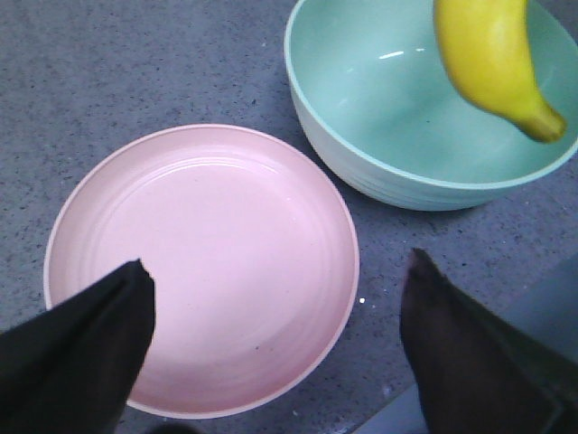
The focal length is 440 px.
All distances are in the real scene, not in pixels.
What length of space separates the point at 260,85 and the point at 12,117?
201 mm

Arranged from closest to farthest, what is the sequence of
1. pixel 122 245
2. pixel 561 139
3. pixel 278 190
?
pixel 561 139 → pixel 122 245 → pixel 278 190

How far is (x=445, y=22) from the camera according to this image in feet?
0.69

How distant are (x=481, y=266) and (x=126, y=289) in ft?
0.93

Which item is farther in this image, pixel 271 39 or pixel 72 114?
pixel 271 39

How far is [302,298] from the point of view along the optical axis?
29.4cm

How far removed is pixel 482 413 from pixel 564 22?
0.50m

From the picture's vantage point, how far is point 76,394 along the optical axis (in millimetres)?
77

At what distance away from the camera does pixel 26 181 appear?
329mm

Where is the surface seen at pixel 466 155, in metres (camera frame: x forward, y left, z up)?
(0.340, -0.135, 0.032)

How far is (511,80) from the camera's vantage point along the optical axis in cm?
20.7

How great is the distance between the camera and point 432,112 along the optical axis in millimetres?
366

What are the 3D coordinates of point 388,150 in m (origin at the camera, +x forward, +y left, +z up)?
(0.349, -0.078, 0.036)

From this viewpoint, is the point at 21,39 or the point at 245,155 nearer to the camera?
the point at 245,155

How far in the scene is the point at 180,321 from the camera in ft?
0.93

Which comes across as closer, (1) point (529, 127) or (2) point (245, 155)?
(1) point (529, 127)

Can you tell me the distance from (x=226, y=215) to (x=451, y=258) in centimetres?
16.5

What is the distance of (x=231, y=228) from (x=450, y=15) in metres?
0.19

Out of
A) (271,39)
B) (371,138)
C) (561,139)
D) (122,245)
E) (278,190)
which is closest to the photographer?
(561,139)

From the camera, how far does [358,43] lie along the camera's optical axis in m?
0.36

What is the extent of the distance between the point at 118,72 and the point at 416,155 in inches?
10.29

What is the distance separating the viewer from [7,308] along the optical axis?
0.28m

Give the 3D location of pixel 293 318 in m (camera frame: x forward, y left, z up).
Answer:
(0.288, -0.003, -0.079)
